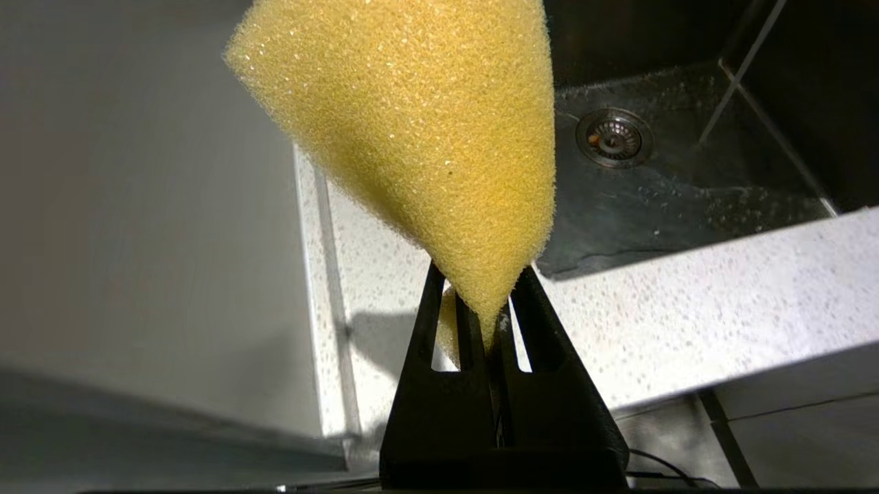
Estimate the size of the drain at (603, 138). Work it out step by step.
Physical size: about 11.5 cm
Opposite edges: (577, 138), (652, 138)
Size in the image = 652 - 577 = 75 px
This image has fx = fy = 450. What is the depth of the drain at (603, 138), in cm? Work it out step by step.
Distance = focal length * physical size / size in the image = 450 * 11.5 / 75 = 69.0 cm
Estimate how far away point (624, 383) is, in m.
0.312
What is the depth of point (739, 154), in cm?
65.9
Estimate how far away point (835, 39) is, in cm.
54.0
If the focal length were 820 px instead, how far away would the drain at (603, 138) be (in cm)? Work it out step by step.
Distance = focal length * physical size / size in the image = 820 * 11.5 / 75 = 125.7 cm
